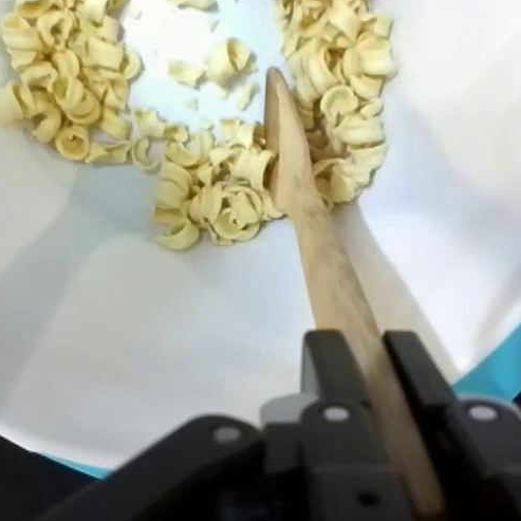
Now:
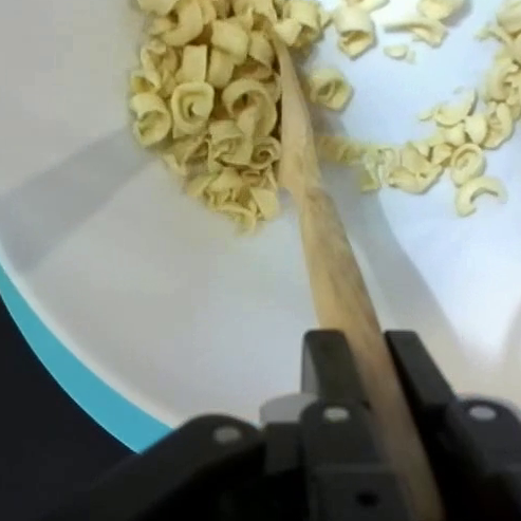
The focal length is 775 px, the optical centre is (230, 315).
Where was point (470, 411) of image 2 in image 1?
on the gripper
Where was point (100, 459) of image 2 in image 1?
out of view
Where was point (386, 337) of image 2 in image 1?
on the gripper
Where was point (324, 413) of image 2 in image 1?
on the gripper
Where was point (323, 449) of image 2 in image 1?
on the gripper
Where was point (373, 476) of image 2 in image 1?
on the gripper
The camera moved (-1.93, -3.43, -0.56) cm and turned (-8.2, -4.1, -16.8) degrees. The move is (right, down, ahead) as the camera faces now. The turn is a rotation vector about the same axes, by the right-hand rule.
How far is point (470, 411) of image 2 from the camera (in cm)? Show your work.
Match in image 1: it moves with the camera, so can't triangulate
Estimated depth ≈ 12.9 cm
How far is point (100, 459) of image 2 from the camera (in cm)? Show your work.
Match in image 1: out of view, so can't triangulate
Estimated depth ≈ 50.1 cm
